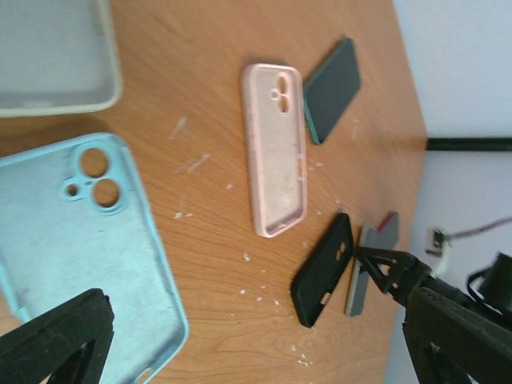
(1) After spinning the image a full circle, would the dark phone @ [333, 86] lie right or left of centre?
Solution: Right.
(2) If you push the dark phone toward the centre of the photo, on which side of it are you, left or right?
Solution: Right.
